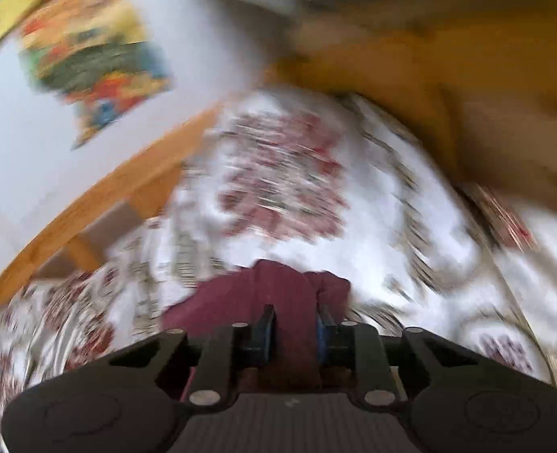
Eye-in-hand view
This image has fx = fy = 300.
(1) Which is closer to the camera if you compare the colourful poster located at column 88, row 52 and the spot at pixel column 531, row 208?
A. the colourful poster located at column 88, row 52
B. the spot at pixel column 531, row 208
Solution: B. the spot at pixel column 531, row 208
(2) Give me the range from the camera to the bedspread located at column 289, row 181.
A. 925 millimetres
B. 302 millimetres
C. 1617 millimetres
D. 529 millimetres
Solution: B. 302 millimetres
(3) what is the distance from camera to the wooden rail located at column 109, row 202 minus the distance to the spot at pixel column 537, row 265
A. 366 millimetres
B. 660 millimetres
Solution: A. 366 millimetres
